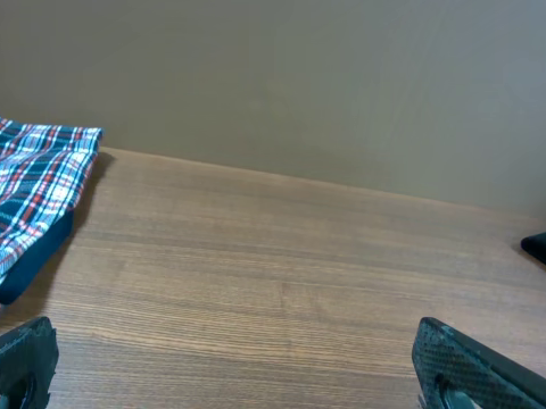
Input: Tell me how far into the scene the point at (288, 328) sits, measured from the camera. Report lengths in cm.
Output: Roughly 33.7 centimetres.
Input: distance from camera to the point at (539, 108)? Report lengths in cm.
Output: Roughly 62.3 centimetres.
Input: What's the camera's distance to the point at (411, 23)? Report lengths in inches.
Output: Roughly 21.2 inches.
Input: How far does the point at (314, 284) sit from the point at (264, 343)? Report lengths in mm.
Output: Roughly 105 millimetres.
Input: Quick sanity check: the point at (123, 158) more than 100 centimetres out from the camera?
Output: No.
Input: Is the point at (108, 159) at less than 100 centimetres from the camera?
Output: Yes.
